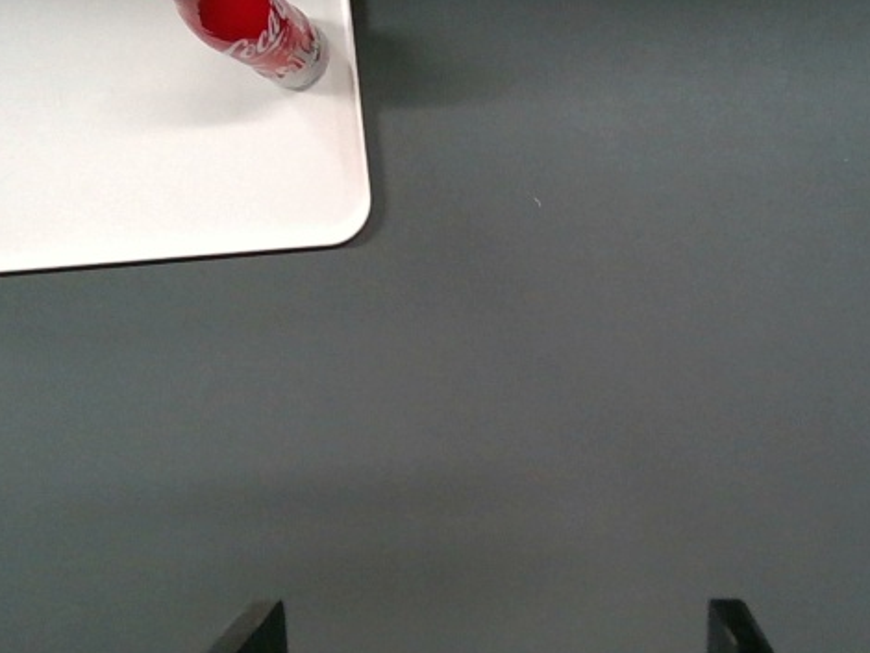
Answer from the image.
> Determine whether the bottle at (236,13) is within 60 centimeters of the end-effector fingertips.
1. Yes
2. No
1
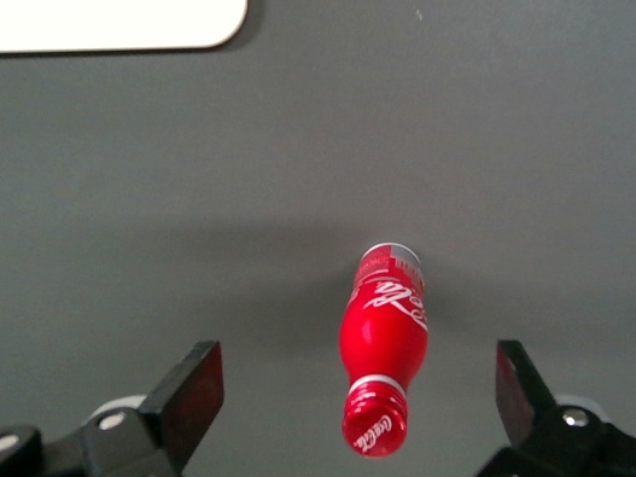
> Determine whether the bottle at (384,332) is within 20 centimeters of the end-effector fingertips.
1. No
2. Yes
2
